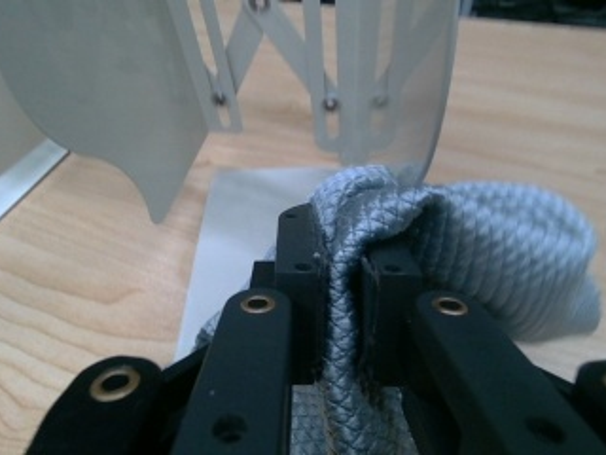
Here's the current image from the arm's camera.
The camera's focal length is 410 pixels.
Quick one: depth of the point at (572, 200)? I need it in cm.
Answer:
22.0 centimeters
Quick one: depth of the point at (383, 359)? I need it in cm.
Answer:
8.1 centimeters
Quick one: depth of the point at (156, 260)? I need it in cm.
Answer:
21.6 centimeters
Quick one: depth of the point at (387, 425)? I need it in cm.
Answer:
8.9 centimeters
